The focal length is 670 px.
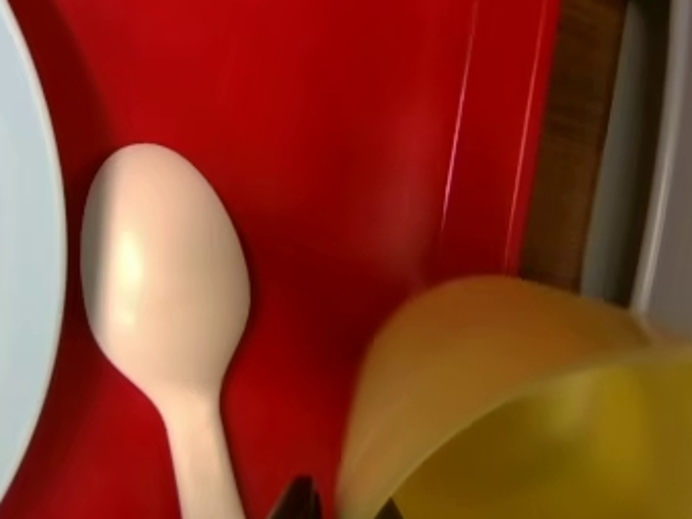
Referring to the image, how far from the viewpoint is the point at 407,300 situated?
16.9 centimetres

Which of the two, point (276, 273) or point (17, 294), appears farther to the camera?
point (276, 273)

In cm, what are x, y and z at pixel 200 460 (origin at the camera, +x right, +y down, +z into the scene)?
(-3.2, 4.4, 14.4)

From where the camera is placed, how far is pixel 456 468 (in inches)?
5.65

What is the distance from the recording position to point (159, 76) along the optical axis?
0.139 m

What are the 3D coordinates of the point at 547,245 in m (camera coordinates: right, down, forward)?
(0.057, -0.004, 0.191)

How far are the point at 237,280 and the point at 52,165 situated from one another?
0.045m

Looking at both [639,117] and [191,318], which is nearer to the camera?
[191,318]

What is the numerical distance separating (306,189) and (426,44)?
48 millimetres

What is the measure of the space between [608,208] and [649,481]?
0.091 metres

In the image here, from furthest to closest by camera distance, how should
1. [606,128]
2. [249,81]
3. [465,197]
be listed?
[606,128] → [465,197] → [249,81]

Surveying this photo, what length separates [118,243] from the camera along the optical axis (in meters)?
0.128

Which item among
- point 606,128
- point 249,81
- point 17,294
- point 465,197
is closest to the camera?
point 17,294

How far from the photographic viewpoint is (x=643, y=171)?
0.171m

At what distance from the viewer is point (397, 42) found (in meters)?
0.162

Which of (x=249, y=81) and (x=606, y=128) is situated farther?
(x=606, y=128)

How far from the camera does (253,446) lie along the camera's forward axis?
0.508ft

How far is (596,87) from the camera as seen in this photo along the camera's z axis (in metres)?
0.193

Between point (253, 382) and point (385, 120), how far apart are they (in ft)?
0.230

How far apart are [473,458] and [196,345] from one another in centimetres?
6.4

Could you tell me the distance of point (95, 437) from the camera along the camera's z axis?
0.139m

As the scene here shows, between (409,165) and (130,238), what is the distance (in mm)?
71

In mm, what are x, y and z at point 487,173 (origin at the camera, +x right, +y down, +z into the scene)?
(35, -22, 168)
